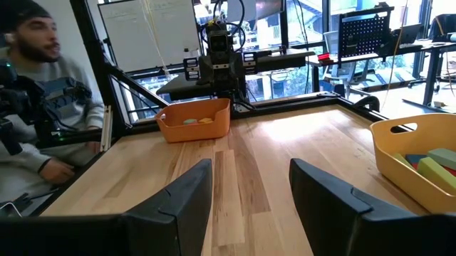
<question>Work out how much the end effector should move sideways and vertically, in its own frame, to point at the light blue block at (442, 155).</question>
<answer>Right 29.8 centimetres; down 10.0 centimetres</answer>
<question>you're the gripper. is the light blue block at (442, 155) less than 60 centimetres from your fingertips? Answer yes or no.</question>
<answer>Yes</answer>
